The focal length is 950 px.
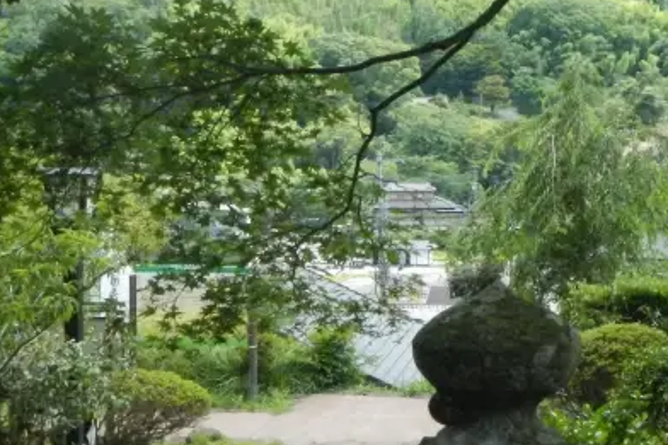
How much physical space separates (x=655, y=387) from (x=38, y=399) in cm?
381

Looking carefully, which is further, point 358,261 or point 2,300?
point 2,300

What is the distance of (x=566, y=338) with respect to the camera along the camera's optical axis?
1738 mm

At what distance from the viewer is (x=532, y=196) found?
9029 mm

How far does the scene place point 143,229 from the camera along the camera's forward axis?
5385mm

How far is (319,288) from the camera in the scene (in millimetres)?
2968

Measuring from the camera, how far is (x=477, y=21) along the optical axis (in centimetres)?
229

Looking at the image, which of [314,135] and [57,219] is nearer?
[314,135]

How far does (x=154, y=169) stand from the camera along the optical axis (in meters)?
2.86

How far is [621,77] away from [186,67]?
7175mm

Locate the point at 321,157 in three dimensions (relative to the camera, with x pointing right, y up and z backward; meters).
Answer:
(-0.05, 0.26, -3.84)

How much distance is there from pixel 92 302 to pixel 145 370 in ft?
6.54

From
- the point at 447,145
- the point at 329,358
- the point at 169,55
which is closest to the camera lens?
the point at 169,55

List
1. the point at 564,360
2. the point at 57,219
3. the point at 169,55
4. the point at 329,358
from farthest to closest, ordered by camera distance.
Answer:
the point at 329,358
the point at 57,219
the point at 169,55
the point at 564,360

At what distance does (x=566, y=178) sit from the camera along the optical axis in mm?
8843

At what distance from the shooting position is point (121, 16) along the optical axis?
9.80 ft

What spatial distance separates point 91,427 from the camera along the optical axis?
22.6 feet

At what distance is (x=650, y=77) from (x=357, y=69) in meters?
7.37

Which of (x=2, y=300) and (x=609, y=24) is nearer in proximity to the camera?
(x=2, y=300)

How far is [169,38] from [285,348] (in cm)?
826

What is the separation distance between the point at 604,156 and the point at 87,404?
16.8 feet

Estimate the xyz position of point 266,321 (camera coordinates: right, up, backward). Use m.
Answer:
(-0.19, -0.29, -2.90)

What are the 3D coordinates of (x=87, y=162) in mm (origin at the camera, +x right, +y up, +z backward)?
(-700, 178, -2824)
